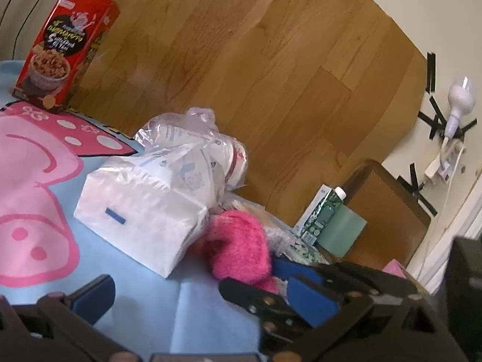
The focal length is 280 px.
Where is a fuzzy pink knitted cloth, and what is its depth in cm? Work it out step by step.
Position in the image: (235, 236)
Edges: (210, 260), (268, 248)
Span in the image = sqrt((268 - 210)^2 + (260 - 248)^2) = 59 px
Actual span ≈ 4.7 cm
Depth = focal length * actual span / span in the image = 280 * 4.7 / 59 = 22.3 cm
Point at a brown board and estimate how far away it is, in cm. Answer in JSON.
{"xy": [301, 68], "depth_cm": 45.0}
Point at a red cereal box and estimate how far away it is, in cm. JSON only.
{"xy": [63, 52], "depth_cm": 29.5}
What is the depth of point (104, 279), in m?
0.12
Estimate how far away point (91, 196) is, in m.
0.18
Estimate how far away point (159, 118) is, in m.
0.38
